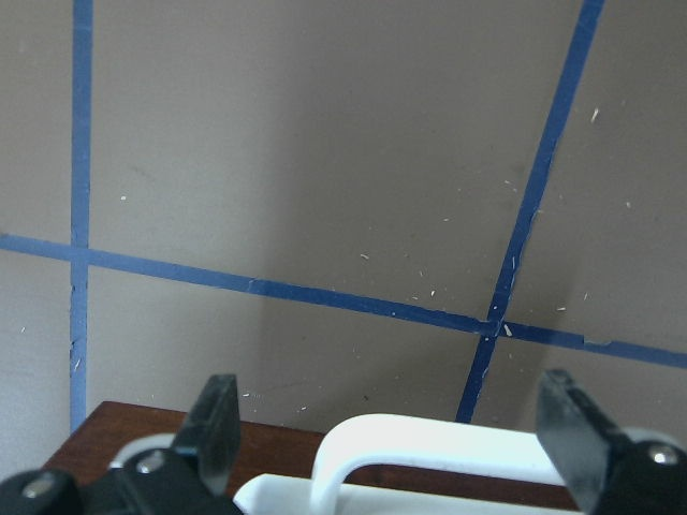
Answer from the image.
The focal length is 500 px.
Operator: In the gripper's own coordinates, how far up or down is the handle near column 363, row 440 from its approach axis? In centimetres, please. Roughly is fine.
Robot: 2 down
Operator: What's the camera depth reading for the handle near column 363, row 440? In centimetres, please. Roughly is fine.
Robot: 16
